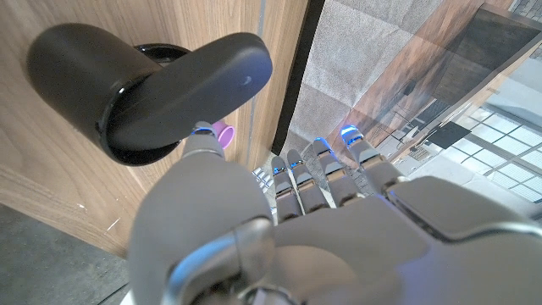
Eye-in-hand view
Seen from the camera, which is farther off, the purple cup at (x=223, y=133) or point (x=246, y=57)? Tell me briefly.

the purple cup at (x=223, y=133)

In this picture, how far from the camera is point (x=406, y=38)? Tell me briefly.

45.8 centimeters from the camera.

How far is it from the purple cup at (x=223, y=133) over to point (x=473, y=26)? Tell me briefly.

My estimate is 57.1 centimeters.

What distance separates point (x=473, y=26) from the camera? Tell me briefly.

Somewhere near 39.2 centimeters.

